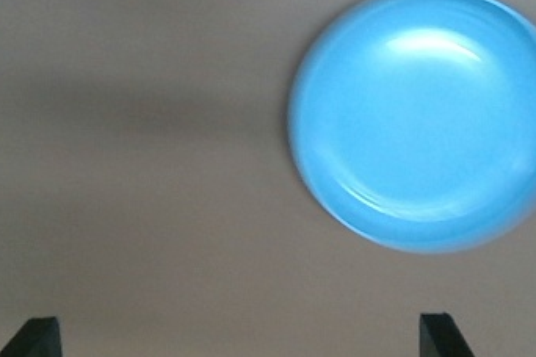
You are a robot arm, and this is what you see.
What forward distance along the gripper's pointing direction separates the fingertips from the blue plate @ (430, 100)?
Roughly 29.1 centimeters.
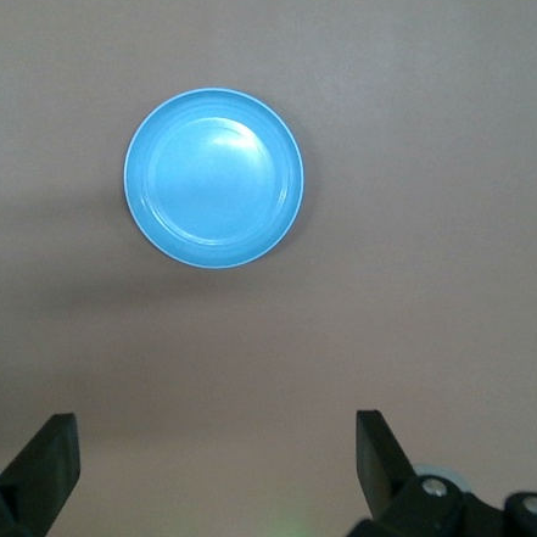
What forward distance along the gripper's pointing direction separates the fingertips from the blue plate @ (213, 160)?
Roughly 38.2 centimeters.
